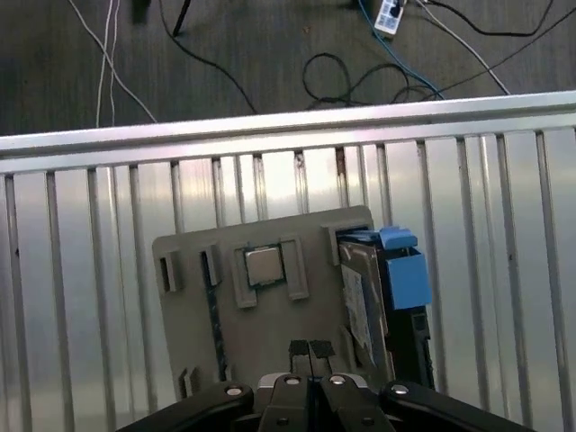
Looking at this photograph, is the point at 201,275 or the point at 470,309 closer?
the point at 201,275

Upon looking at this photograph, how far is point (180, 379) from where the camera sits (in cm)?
31.2

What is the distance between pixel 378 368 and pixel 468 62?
51.90 inches

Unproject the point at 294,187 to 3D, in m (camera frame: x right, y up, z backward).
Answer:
(0.009, 0.031, -0.345)

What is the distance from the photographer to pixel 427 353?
0.619ft

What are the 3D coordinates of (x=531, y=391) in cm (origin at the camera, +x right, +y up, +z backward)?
(24.0, -16.8, -34.5)

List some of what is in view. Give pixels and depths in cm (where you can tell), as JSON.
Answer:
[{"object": "disk", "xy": [356, 301]}, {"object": "slatted counter", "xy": [89, 296], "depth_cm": 33.9}, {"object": "grey tray", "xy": [270, 317], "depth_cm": 33.2}]

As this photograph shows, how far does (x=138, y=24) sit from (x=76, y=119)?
0.382m

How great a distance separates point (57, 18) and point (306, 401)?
1527mm

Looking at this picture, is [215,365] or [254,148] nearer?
[215,365]

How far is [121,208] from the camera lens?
34.2 cm

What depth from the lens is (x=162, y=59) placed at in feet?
3.918

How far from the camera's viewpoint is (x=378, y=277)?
0.621ft

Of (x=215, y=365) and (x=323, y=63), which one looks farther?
(x=323, y=63)

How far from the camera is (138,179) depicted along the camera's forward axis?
34.7cm

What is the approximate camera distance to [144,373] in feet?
1.107

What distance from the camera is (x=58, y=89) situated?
1.190m

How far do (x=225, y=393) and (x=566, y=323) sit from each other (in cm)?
38.2
